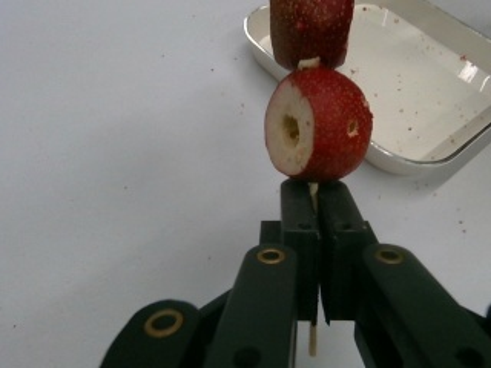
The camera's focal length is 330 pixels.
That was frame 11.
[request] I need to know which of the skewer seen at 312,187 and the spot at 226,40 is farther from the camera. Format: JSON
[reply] {"answer": "spot at 226,40"}
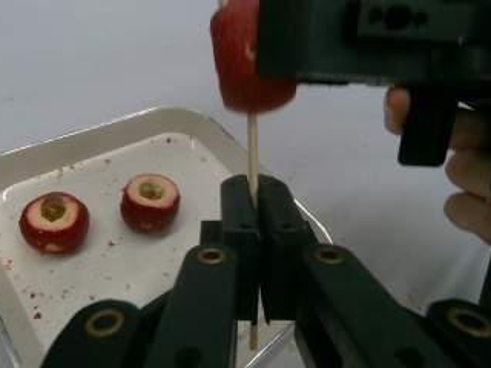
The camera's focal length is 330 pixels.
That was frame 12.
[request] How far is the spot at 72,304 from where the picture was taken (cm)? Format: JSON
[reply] {"answer_cm": 13.8}
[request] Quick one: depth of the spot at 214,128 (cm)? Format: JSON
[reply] {"answer_cm": 22.1}
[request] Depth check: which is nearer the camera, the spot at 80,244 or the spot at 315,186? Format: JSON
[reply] {"answer": "spot at 80,244"}
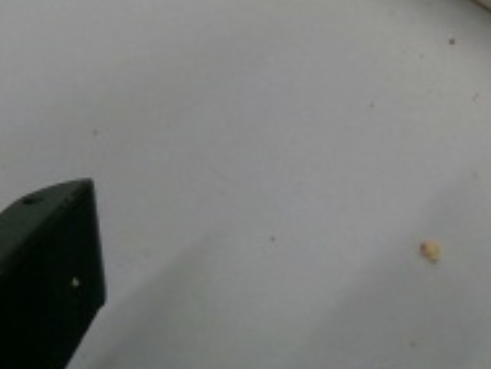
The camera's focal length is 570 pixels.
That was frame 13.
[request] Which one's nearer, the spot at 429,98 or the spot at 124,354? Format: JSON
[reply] {"answer": "spot at 124,354"}
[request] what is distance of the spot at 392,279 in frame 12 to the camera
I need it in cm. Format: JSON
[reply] {"answer_cm": 20.5}
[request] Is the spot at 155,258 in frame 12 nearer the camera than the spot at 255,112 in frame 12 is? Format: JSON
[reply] {"answer": false}
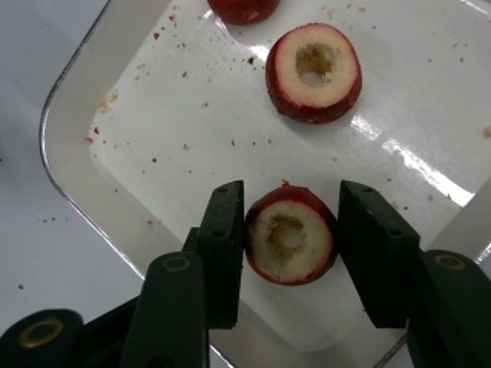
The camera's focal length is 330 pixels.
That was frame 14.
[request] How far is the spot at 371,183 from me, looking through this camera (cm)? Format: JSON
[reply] {"answer_cm": 11.1}
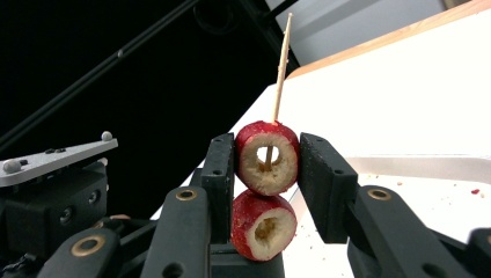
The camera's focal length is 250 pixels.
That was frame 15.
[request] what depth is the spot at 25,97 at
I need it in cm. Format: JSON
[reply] {"answer_cm": 106.2}
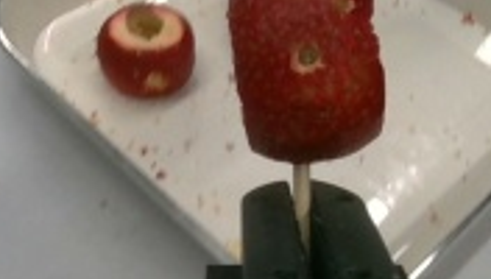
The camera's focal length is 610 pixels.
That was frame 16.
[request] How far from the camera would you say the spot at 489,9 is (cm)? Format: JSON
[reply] {"answer_cm": 22.1}
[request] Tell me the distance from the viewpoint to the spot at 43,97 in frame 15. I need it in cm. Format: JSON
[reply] {"answer_cm": 109.4}
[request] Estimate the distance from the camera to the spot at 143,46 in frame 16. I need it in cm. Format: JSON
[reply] {"answer_cm": 17.3}
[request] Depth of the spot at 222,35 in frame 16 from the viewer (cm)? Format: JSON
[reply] {"answer_cm": 20.7}
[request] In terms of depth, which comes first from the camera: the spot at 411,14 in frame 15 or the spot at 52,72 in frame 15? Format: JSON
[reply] {"answer": "spot at 52,72 in frame 15"}
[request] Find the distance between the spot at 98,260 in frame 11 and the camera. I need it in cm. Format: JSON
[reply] {"answer_cm": 13.5}
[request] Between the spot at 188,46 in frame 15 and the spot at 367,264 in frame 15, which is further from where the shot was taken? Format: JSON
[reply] {"answer": "spot at 188,46 in frame 15"}
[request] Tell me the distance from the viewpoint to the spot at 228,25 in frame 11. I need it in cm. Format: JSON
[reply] {"answer_cm": 23.3}
